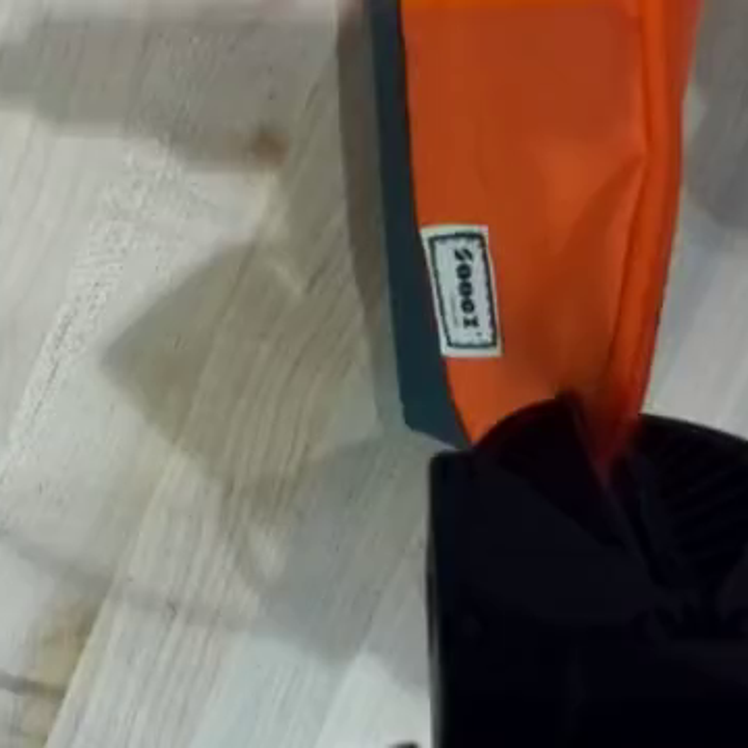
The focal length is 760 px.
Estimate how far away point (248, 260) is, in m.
0.243
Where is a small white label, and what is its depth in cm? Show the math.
Pixel: (456, 242)
Endpoints: (453, 225), (472, 357)
Span in the image = √((472 − 453)² + (357 − 225)²) = 133 px
Actual span ≈ 3.7 cm
Depth = focal length × actual span ÷ span in the image = 760 × 3.7 ÷ 133 = 21.1 cm
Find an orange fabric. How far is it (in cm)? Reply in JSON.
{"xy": [543, 75], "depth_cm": 17.1}
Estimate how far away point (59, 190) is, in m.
0.226
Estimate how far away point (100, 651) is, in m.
0.258
